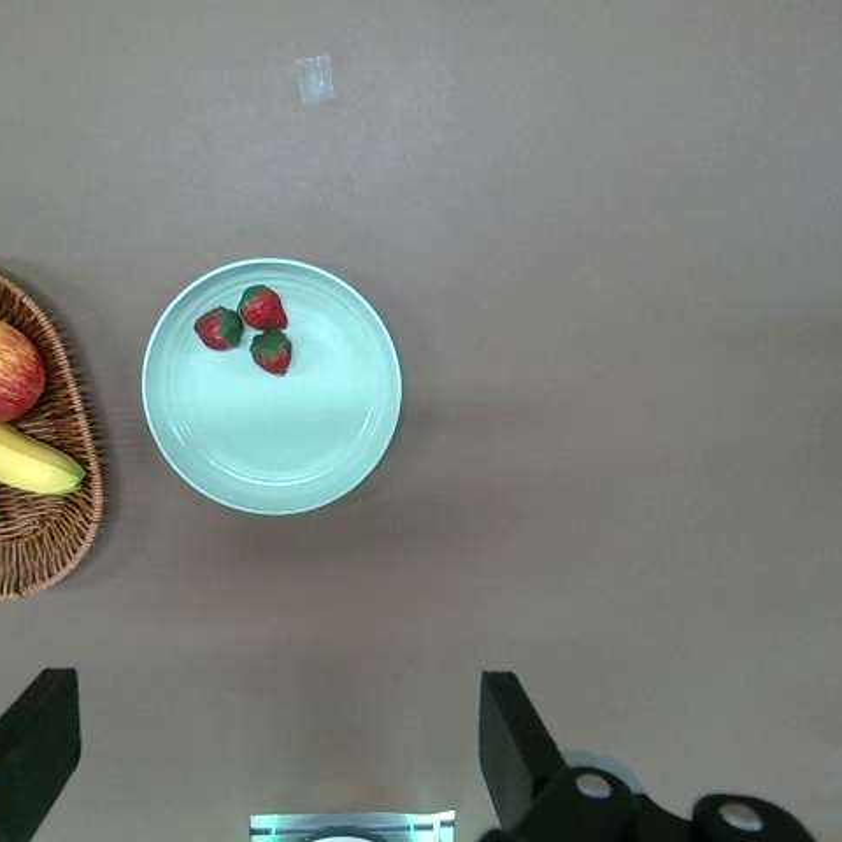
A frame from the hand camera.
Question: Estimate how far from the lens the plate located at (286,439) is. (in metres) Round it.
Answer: 0.55 metres from the camera.

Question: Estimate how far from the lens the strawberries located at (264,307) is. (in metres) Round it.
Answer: 0.50 metres from the camera.

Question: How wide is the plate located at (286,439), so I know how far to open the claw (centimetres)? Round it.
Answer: Somewhere near 20 centimetres.

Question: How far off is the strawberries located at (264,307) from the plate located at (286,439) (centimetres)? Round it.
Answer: Close to 11 centimetres.

